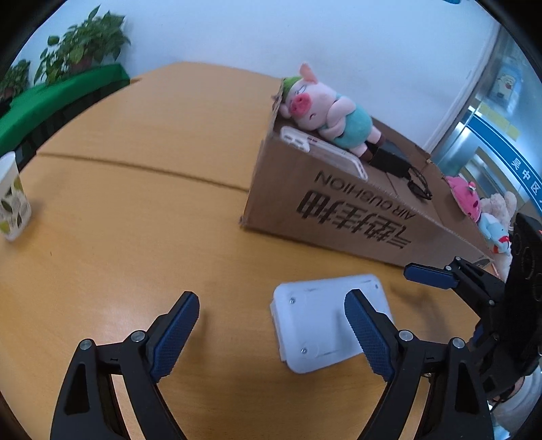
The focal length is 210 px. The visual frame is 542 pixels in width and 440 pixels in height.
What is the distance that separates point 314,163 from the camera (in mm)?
123

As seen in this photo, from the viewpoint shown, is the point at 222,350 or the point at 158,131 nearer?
the point at 222,350

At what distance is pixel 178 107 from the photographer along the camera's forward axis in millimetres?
295

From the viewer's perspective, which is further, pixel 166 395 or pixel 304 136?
pixel 304 136

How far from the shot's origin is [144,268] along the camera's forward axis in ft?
0.449

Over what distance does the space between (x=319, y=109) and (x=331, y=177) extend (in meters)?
0.231

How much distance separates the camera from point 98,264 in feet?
0.399

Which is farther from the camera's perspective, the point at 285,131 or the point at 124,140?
the point at 285,131

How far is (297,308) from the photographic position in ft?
0.453

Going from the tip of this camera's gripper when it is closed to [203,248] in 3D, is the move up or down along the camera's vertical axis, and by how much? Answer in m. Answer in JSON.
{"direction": "up", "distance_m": 0.023}

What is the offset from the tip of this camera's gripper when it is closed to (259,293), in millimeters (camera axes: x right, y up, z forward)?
(-9, -11, 26)

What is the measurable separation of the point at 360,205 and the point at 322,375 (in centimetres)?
13.3

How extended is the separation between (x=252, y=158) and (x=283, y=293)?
18.0 cm

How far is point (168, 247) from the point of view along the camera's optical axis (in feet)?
0.504

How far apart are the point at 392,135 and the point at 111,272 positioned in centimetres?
57.3

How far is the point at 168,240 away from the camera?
157 mm

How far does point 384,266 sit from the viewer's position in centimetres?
21.9

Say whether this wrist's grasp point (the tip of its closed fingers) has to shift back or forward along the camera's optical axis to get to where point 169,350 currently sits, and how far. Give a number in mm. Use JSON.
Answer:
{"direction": "back", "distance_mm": 61}

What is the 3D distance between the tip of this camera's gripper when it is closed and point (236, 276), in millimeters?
40

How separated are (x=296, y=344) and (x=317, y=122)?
32.2 cm

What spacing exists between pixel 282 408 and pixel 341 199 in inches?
6.16

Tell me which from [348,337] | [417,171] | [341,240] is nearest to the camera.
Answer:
[348,337]

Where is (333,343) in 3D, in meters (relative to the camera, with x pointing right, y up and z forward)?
(0.044, -0.077, 0.128)

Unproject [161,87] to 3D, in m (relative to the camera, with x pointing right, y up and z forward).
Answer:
(-0.263, 0.350, 0.348)

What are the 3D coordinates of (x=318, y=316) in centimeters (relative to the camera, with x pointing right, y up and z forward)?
(3.4, -5.9, 13.7)

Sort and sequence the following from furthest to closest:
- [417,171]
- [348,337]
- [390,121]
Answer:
1. [390,121]
2. [417,171]
3. [348,337]

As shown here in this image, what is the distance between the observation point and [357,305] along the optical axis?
9.9 cm
